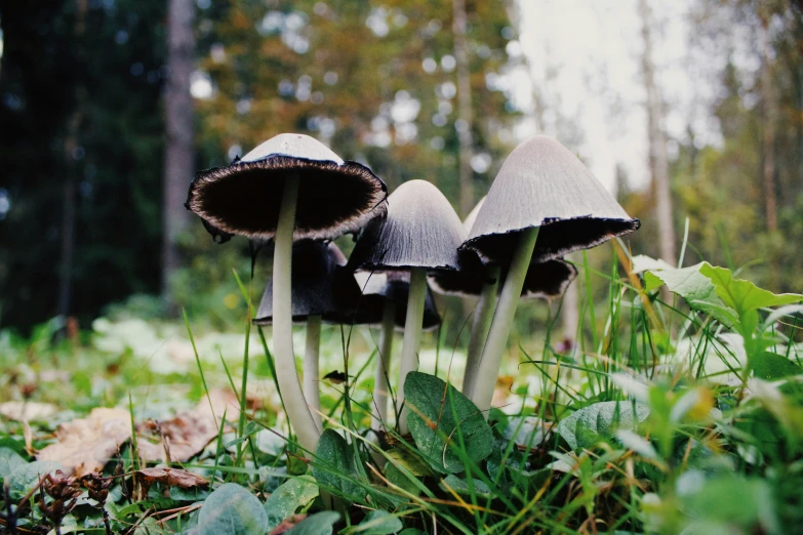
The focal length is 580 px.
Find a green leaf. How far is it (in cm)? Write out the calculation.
Location: (695, 291)
Edges: (652, 268), (737, 319)
Span in pixels = sqrt((737 - 652)**2 + (319 - 268)**2) = 99 px
True span ~ 2.7 cm
Depth = focal length * true span / span in pixels = 580 * 2.7 / 99 = 15.8 cm
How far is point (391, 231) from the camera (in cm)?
17.6
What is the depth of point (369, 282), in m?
0.20
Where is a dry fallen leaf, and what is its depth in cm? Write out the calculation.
Location: (187, 429)
Edges: (139, 456), (238, 401)
Span in pixels = sqrt((238 - 139)**2 + (456 - 401)**2) = 113 px
True span ~ 4.3 cm
Depth = focal length * true span / span in pixels = 580 * 4.3 / 113 = 22.1 cm
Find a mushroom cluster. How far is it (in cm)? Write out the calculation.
Location: (402, 254)
Edges: (214, 236), (636, 227)
Span in pixels = sqrt((636 - 214)**2 + (236 - 227)**2) = 422 px
True span ~ 13.0 cm
Depth = focal length * true span / span in pixels = 580 * 13.0 / 422 = 17.9 cm
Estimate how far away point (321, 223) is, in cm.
19.5
